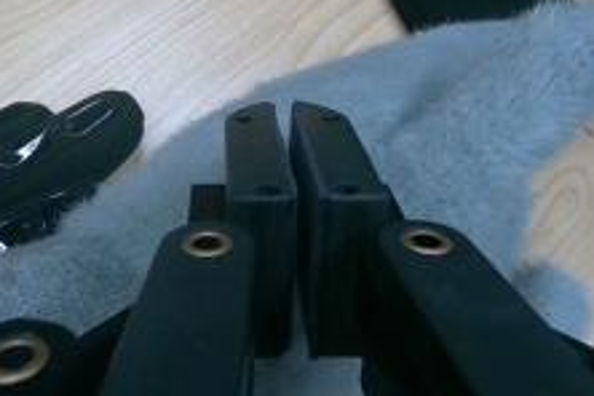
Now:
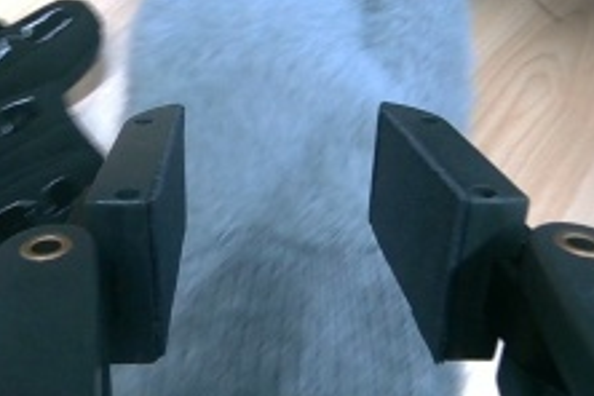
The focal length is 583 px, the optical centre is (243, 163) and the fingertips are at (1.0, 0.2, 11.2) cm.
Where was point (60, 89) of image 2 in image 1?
[95, 183]
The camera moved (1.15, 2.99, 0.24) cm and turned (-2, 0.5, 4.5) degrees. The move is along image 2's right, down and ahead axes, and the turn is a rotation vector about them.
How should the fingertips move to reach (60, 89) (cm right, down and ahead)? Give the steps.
Match in image 1: (95, 183)
Lens distortion: small
Corrected for the turn = (95, 183) rotated by (2, -0.5, -4.5) degrees = (91, 174)
Disparity in y = 174 - 89 = 85 px
Pixels from centre = 174 - 163 = 11 px
Depth = (focal length * move down - pixels from centre * move ahead) / disparity = (583 * 2.99 - 11 * 0.24) / 85 = (1743.17 - 2.64) / 85 = 1740.53 / 85 = 20.5 cm
Right of the camera = (x - centre x) * depth / focal length = (60 - 243) * 20.5 / 583 = -6.4 cm
Down from the camera = (y - centre y) * depth / focal length = (89 - 163) * 20.5 / 583 = -2.6 cm
From the fingertips = (right, down, depth) - fingertips = (-6.4, -2.6, 20.5) - (1.0, 0.2, 11.2) = (-7.4, -2.8, 9.3) cm
Between the fingers? no
